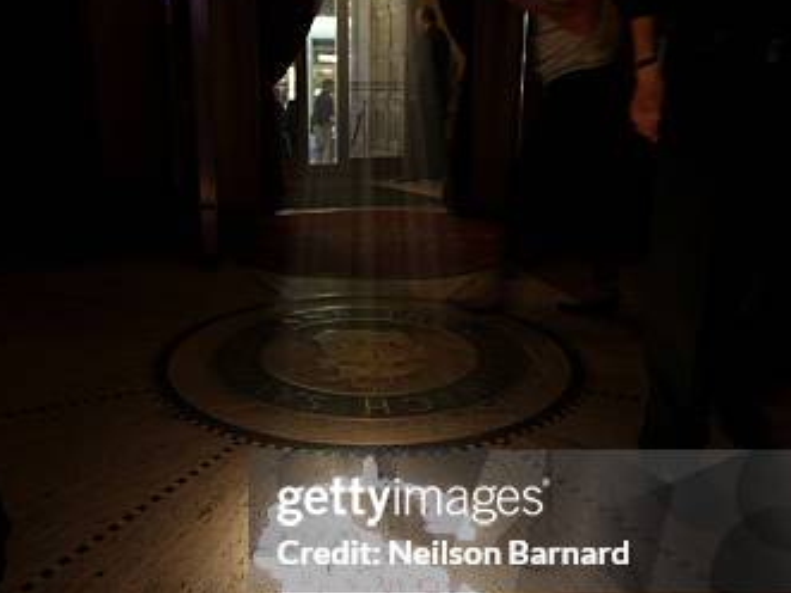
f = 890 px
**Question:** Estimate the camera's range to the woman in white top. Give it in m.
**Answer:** I'd say 2.98 m.

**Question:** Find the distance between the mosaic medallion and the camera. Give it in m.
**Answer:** It's roughly 2.65 m from the lens.

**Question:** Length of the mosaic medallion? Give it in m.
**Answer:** My estimate is 1.22 m.

